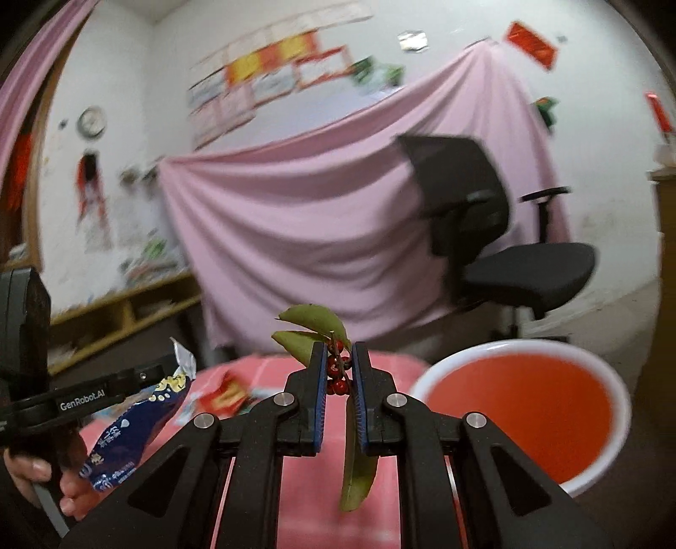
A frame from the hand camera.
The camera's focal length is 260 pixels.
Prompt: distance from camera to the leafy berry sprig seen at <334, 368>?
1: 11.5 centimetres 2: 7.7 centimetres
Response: 1: 11.5 centimetres

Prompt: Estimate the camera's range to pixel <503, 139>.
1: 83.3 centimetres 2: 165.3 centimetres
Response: 1: 83.3 centimetres

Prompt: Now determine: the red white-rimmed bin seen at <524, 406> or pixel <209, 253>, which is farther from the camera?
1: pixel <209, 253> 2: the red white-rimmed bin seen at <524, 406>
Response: 1: pixel <209, 253>

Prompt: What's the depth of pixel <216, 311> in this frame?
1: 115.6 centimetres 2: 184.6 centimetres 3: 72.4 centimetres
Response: 1: 115.6 centimetres

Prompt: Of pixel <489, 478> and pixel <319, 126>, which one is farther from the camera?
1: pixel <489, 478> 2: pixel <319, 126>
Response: 2: pixel <319, 126>

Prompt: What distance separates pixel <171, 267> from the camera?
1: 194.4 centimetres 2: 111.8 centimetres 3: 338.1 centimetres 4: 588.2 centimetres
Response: 2: 111.8 centimetres

